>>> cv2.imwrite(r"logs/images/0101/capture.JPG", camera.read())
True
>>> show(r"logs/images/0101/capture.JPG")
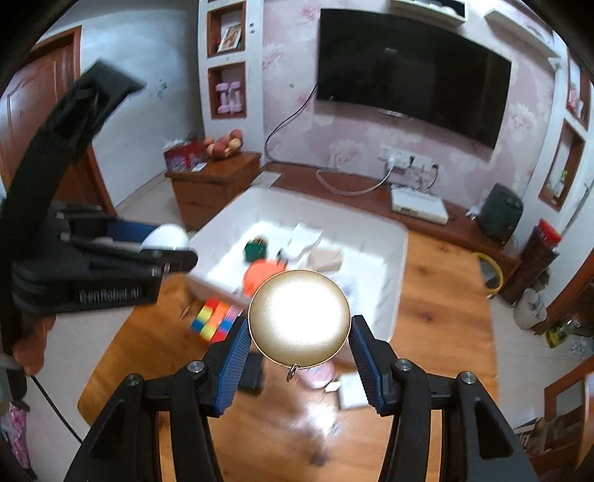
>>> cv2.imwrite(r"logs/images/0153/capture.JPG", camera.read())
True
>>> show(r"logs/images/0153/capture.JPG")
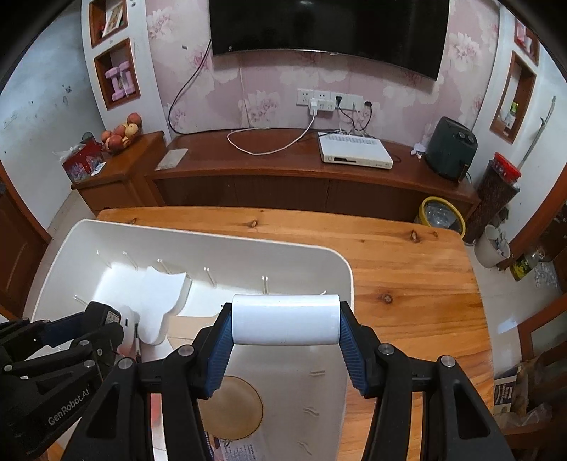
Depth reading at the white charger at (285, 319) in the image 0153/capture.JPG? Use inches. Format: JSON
{"estimate_in": 3.8}

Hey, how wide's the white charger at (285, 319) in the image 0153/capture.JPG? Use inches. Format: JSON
{"estimate_in": 1.0}

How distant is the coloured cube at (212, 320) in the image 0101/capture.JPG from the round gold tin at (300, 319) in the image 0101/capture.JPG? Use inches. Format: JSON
{"estimate_in": 8.1}

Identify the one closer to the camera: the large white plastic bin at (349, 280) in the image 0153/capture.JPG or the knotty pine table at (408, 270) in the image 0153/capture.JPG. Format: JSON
{"estimate": "large white plastic bin"}

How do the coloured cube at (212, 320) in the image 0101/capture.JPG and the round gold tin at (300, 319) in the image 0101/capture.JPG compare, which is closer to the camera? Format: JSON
{"estimate": "round gold tin"}

